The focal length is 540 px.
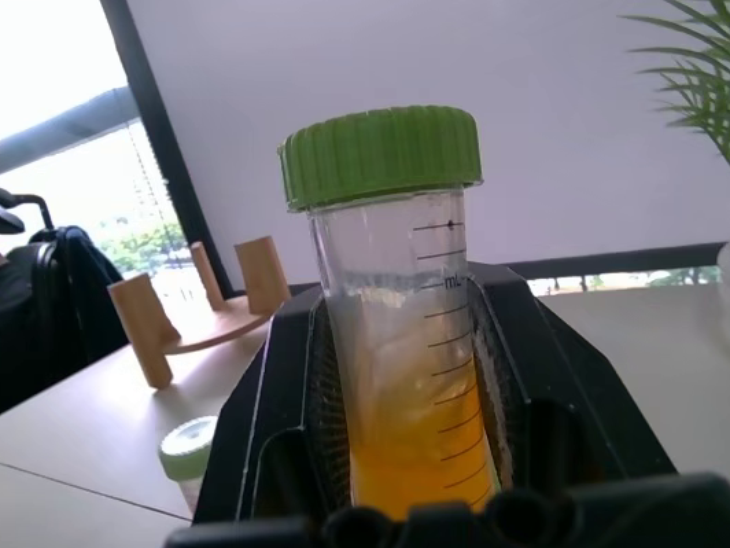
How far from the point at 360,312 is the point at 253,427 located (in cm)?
3.1

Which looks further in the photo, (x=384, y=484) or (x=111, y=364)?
(x=111, y=364)

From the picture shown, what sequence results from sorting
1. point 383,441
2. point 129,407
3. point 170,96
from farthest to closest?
point 170,96, point 129,407, point 383,441

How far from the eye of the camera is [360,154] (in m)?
0.078

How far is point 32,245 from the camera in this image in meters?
1.115

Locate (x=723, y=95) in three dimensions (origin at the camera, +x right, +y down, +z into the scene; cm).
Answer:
(19.3, -9.6, 29.6)

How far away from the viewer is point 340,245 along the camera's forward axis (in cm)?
8.8

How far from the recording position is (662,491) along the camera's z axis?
57 mm

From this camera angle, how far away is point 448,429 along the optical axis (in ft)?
0.304

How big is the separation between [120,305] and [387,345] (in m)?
0.608

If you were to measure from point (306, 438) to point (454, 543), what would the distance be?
0.067ft

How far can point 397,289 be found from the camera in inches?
3.47

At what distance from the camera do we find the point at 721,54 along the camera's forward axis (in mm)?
303

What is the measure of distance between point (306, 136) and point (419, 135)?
0.017 metres

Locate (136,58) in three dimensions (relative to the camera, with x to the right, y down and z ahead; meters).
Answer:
(-0.426, -0.402, 0.996)

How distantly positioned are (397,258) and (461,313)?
0.64 inches

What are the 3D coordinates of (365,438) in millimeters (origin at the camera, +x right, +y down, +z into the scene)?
(0, 29, 95)

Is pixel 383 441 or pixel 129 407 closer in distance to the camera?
pixel 383 441

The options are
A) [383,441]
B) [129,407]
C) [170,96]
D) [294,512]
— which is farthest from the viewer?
[170,96]

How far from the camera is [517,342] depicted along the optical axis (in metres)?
0.076

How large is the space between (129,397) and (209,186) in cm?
48.6

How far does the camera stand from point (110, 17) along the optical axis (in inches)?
39.10

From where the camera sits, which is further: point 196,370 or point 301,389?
point 196,370
